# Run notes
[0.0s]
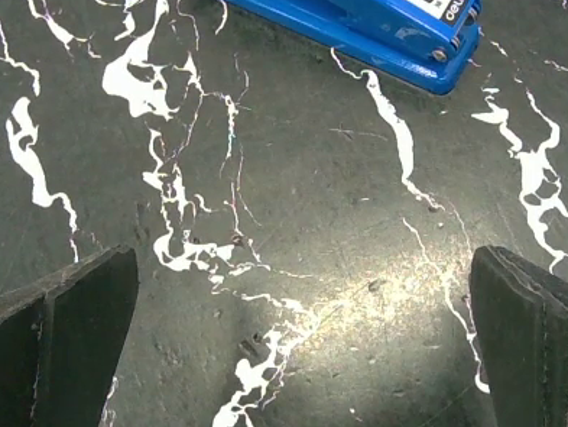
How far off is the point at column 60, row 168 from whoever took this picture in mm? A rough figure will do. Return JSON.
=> {"answer_mm": 241}
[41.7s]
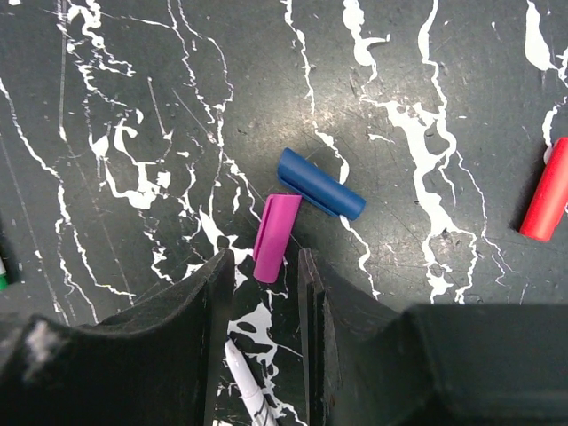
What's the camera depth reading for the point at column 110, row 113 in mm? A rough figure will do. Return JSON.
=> {"answer_mm": 160}
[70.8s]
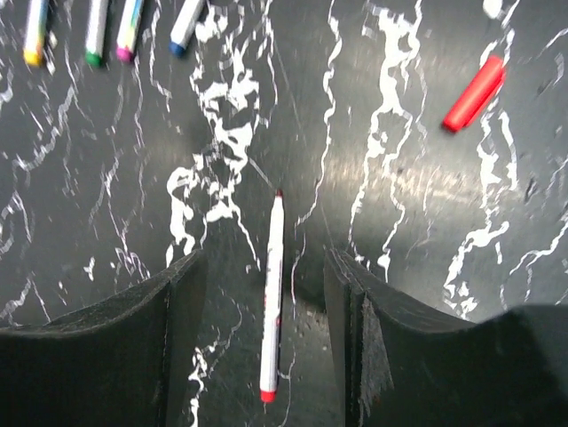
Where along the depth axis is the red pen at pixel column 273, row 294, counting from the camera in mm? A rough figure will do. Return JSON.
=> {"answer_mm": 223}
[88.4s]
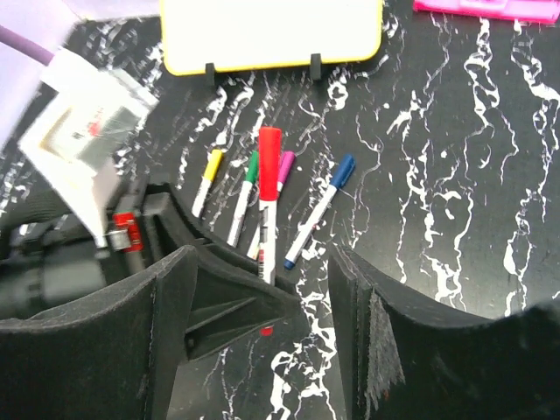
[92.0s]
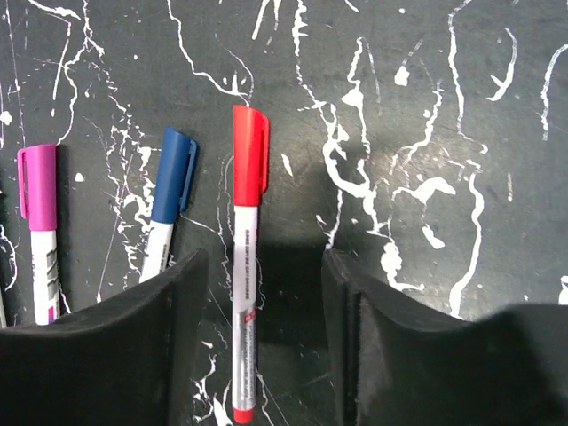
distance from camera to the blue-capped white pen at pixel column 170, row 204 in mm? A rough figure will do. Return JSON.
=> {"answer_mm": 153}
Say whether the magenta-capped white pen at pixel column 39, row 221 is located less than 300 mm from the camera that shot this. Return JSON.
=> {"answer": true}
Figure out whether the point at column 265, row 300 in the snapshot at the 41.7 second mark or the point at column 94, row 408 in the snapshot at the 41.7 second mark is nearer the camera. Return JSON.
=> {"answer": "point at column 94, row 408 in the snapshot at the 41.7 second mark"}
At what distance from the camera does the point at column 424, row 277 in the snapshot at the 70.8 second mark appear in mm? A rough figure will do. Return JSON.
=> {"answer_mm": 206}
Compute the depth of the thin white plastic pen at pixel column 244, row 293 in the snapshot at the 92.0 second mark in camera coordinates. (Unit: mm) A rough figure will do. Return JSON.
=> {"answer_mm": 153}
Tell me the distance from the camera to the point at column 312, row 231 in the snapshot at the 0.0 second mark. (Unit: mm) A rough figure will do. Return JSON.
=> {"answer_mm": 214}
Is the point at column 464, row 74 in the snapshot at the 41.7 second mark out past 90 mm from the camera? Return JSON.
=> {"answer": true}
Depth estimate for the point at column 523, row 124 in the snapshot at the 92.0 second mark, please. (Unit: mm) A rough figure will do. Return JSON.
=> {"answer_mm": 137}
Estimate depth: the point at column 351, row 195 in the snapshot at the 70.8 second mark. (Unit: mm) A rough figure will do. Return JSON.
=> {"answer_mm": 217}
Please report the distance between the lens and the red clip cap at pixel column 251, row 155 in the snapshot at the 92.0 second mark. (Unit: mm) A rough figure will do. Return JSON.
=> {"answer_mm": 145}
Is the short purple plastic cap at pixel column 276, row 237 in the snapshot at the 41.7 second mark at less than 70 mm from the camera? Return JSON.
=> {"answer": false}
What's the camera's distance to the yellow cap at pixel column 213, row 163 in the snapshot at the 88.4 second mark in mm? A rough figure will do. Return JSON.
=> {"answer_mm": 427}
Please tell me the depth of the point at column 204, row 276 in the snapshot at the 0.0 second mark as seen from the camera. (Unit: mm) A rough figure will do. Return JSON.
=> {"answer_mm": 218}
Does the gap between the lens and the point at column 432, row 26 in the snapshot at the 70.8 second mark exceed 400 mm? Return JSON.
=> {"answer": false}
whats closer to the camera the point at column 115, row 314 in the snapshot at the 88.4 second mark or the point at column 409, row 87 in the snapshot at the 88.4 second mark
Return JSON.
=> {"answer": "point at column 115, row 314 in the snapshot at the 88.4 second mark"}
